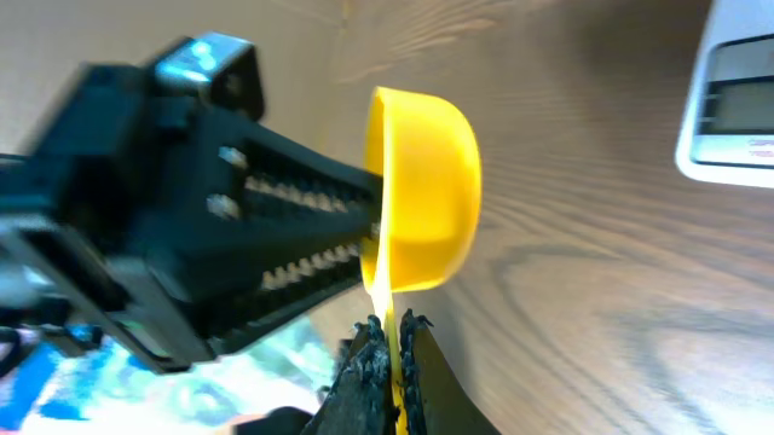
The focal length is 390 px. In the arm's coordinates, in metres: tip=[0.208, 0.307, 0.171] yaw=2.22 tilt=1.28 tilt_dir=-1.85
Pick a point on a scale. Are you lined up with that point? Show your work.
Scale: at (723, 155)
Going straight down, the gripper lands at: (755, 380)
Error right in the picture ~ 0.028 m, after correcting for the viewing angle (in raw pixels, the point is left of the landing spot)
Error up in the picture ~ 0.092 m
Picture right, in the arm's axes = (cos(yaw), sin(yaw)) = (cos(2.22), sin(2.22)) = (-0.605, 0.797)
Picture up, in the arm's axes = (-sin(yaw), cos(yaw)) = (-0.797, -0.605)
Move = error right * picture right + error up * picture up = 0.028 * (-0.605, 0.797) + 0.092 * (-0.797, -0.605) = (-0.090, -0.033) m
Goal = tip + move = (0.208, 0.307) + (-0.090, -0.033) = (0.118, 0.274) m
Length of the move = sqrt((-0.090)**2 + (-0.033)**2) = 0.096 m
Lined up (within 0.02 m)? 0.096 >= 0.02, so no
